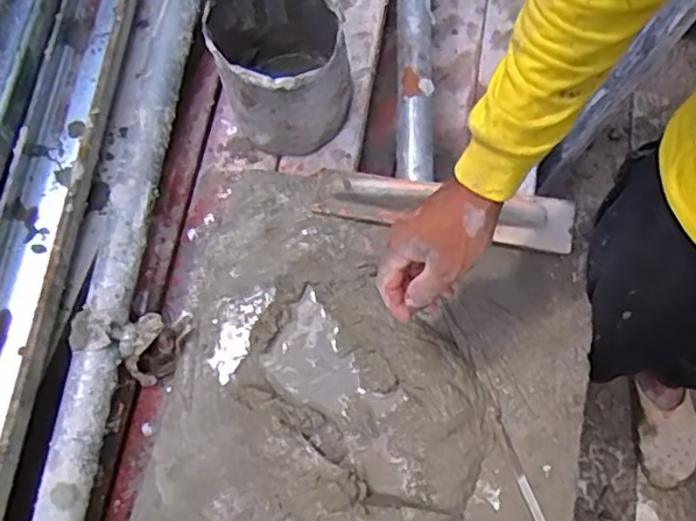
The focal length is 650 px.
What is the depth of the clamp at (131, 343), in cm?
72.8
